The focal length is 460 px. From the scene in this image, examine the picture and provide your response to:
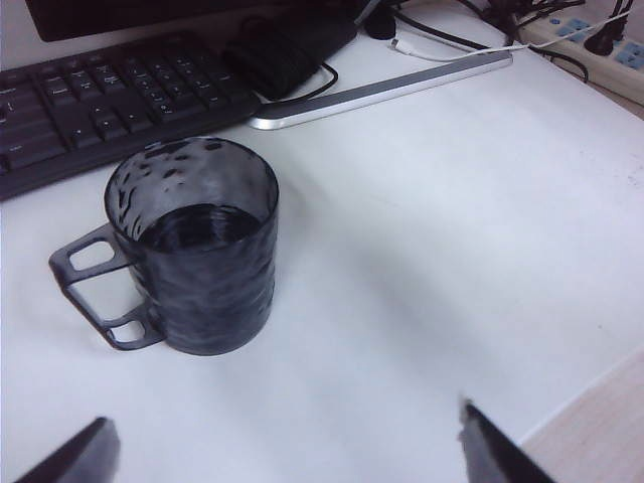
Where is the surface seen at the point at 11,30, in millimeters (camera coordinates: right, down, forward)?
(-255, -169, 362)

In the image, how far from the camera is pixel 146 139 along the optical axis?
1.125ft

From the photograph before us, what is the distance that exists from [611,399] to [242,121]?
1.096 feet

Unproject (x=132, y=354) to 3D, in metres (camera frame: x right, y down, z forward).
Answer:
(-0.111, 0.063, 0.257)

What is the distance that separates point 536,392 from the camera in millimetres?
267

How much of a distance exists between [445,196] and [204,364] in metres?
0.222

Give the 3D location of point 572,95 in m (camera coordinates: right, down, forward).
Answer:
(0.254, -0.155, 0.483)

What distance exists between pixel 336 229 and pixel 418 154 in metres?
0.118

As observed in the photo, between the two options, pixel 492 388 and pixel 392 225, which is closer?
pixel 492 388

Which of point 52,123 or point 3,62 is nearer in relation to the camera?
point 52,123

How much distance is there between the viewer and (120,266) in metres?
0.196

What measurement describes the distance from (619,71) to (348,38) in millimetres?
363

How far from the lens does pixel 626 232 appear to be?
36.0cm

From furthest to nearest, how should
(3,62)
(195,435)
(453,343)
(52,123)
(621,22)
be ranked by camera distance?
(621,22) → (3,62) → (52,123) → (453,343) → (195,435)

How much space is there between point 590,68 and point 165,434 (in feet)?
2.136

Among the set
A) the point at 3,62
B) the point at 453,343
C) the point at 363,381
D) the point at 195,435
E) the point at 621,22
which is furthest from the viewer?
the point at 621,22

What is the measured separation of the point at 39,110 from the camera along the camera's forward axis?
1.130ft

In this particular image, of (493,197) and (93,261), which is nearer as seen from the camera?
(93,261)

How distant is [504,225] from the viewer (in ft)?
1.153

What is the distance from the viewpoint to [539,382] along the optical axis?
272mm

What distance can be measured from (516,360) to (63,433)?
25.2 cm

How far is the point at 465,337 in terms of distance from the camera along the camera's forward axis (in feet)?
0.937

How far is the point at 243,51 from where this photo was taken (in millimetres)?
405
